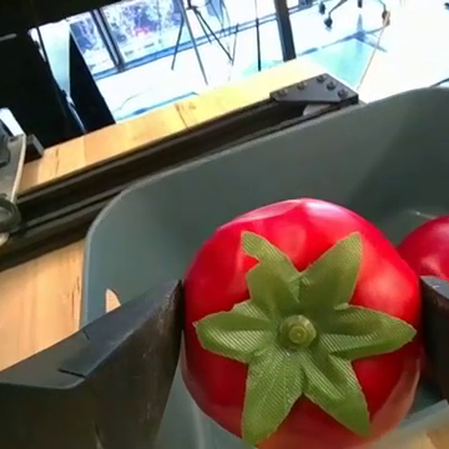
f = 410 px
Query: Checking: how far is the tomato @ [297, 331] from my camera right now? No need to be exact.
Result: 3 in.
